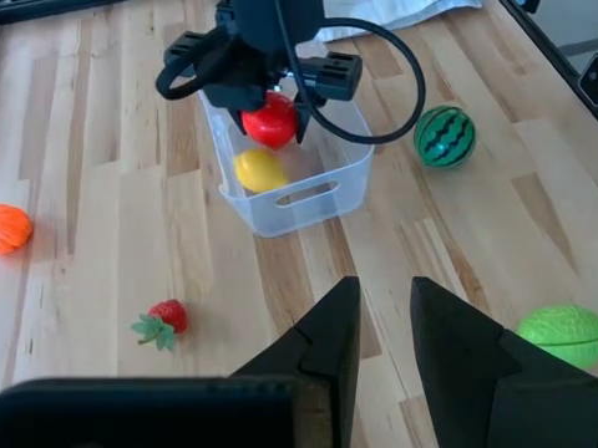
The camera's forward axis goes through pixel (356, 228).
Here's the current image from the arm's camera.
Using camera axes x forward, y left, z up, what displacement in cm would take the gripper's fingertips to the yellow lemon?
(27.2, 10.0, 7.6)
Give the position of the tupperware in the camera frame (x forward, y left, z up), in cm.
(36.4, 3.6, 2.7)
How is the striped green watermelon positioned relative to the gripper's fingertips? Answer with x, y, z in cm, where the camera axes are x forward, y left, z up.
(28.6, -7.8, 10.8)
